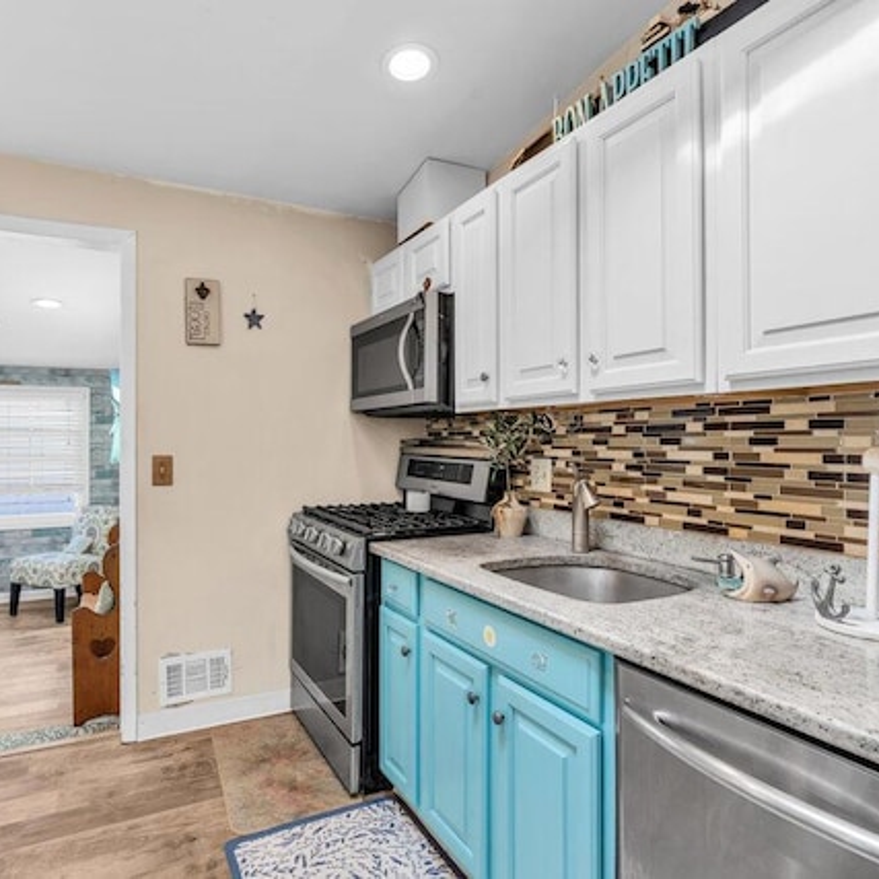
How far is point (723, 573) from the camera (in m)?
1.375
